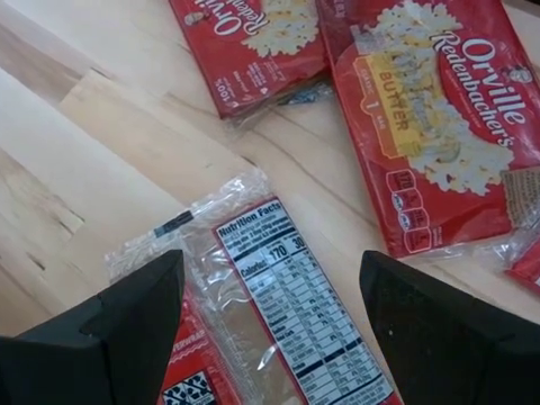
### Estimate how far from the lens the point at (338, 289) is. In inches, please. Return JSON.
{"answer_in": 7.5}

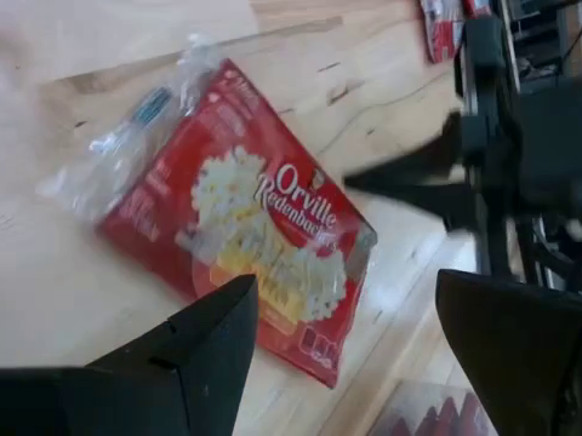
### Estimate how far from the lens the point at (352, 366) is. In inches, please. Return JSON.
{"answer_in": 11.2}

